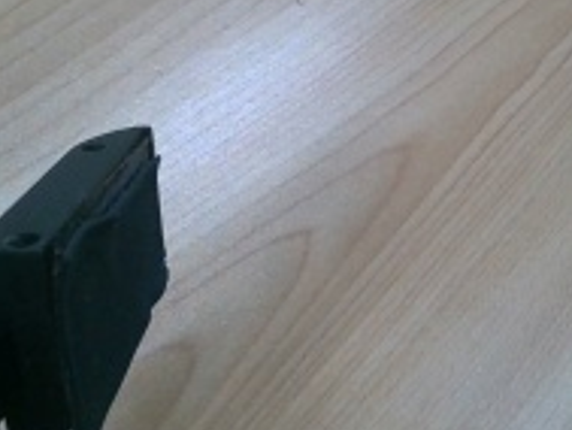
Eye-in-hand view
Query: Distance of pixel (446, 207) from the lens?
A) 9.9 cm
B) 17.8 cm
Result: B
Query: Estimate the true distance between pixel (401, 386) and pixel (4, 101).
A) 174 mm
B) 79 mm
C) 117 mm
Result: C
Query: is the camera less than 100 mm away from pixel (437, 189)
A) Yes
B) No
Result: B
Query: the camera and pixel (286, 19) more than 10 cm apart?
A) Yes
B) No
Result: A
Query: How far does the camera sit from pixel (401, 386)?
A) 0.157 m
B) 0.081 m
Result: A
